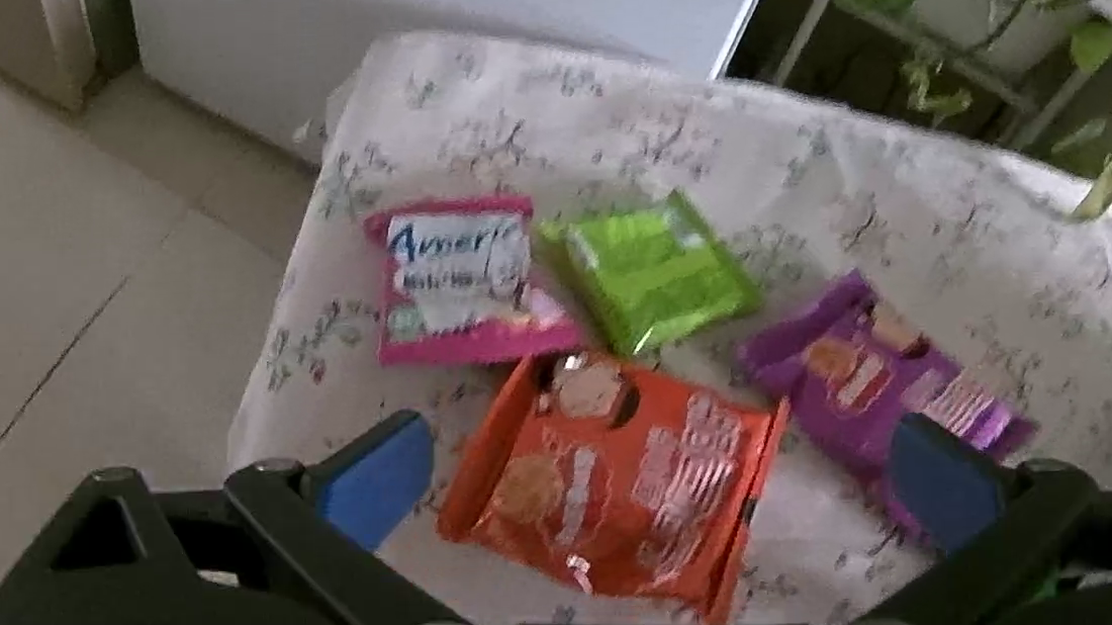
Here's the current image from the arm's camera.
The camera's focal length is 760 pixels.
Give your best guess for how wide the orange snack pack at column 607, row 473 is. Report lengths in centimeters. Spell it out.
nine centimetres
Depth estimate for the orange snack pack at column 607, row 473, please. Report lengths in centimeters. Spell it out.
twenty-three centimetres
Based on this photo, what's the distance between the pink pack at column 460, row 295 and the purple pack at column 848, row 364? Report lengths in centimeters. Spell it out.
fifteen centimetres
